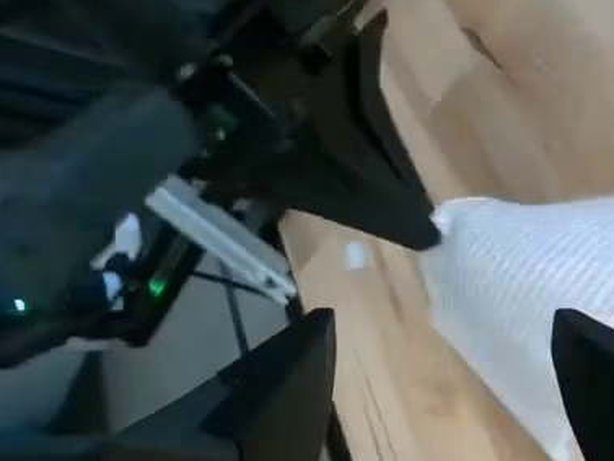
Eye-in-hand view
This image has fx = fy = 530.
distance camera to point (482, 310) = 17.3 cm
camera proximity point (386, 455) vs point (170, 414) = point (170, 414)
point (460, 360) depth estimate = 23.4 cm
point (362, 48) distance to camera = 17.2 cm
